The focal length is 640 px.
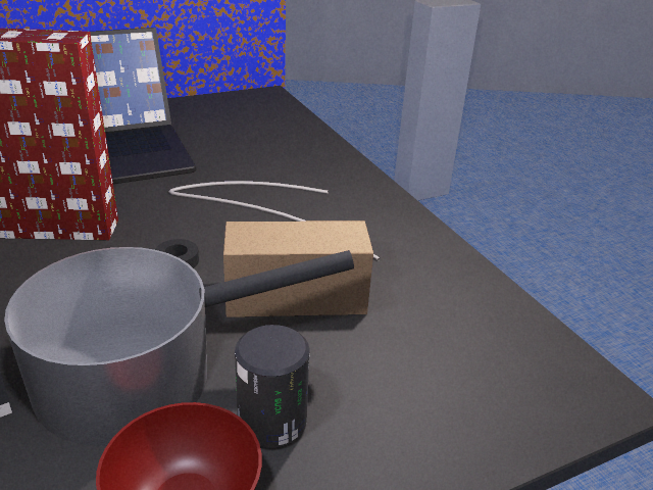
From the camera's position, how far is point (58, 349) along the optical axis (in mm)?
767

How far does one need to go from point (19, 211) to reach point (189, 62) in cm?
65.6

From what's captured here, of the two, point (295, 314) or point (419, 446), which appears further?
point (295, 314)

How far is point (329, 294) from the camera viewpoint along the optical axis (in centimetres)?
83.3

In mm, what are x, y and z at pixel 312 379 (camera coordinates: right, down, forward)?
(-16, 157, 752)

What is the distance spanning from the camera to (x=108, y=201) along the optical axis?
3.182 feet

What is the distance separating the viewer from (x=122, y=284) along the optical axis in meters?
0.783

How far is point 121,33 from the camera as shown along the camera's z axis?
126.9cm

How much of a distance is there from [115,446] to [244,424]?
4.73 inches

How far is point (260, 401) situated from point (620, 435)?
398 mm

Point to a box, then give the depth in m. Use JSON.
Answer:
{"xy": [293, 247], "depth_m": 0.805}

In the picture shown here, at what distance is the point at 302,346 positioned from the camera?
2.086ft

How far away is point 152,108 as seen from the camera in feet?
4.307

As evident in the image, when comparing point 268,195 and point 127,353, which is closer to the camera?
point 127,353

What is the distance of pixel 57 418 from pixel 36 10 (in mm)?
954

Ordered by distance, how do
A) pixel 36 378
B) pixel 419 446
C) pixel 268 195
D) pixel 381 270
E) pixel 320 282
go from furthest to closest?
1. pixel 268 195
2. pixel 381 270
3. pixel 320 282
4. pixel 419 446
5. pixel 36 378

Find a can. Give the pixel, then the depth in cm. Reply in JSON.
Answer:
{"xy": [272, 383], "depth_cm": 61.0}

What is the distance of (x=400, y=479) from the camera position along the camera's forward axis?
0.641 metres

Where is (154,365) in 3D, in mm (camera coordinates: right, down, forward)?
(-168, 118, 625)

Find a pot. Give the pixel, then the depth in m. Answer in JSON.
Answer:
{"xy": [119, 324], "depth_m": 0.812}
